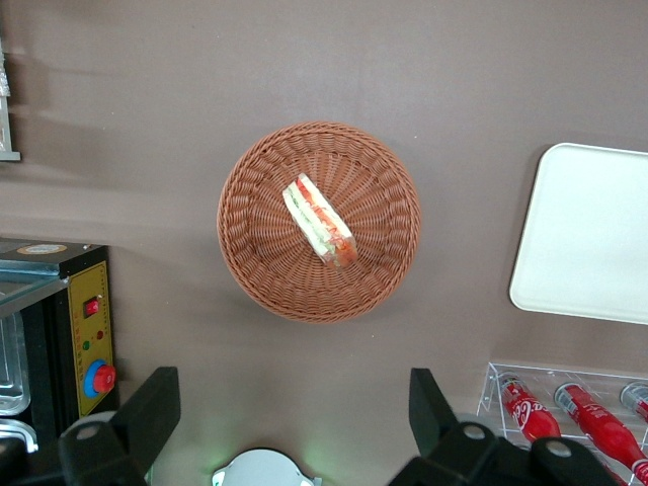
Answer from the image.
Does the width of the sandwich at column 319, row 222 exceed 70 mm? (Y/N)
N.
How far does the sandwich at column 319, row 222 lie from the point of view of this shot, in mm? Just the number.
516
How far away from the viewer does the tray at column 592, row 233 sit, in mm? Just the number.
611
